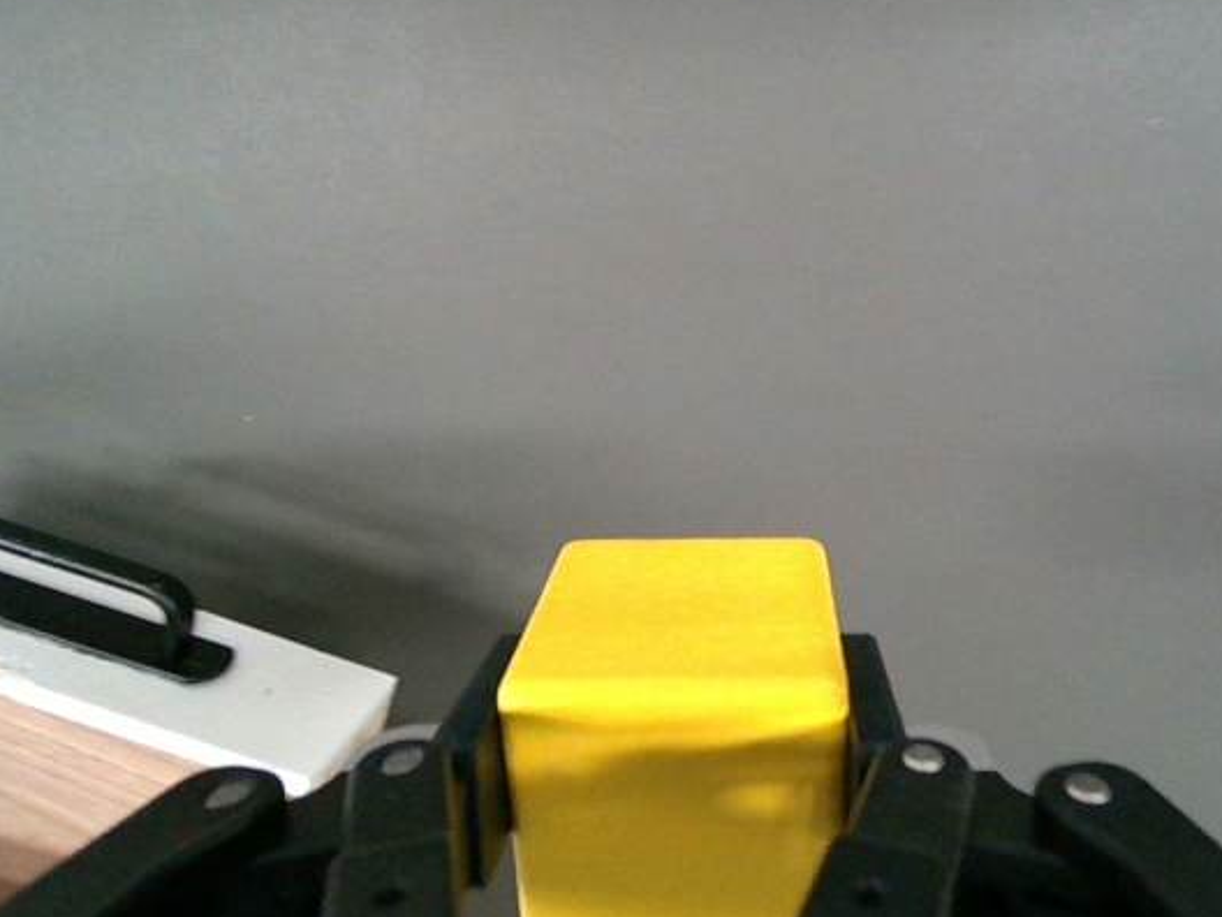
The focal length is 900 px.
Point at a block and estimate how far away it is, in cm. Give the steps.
Pixel: (676, 723)
Endpoints: (503, 732), (855, 732)
Size in pixels = 855 - 503 = 352 px
True size ≈ 4.8 cm
Distance = focal length × true size / size in pixels = 900 × 4.8 / 352 = 12.3 cm
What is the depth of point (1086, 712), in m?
0.521
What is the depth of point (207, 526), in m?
0.531
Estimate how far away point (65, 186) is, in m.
0.493
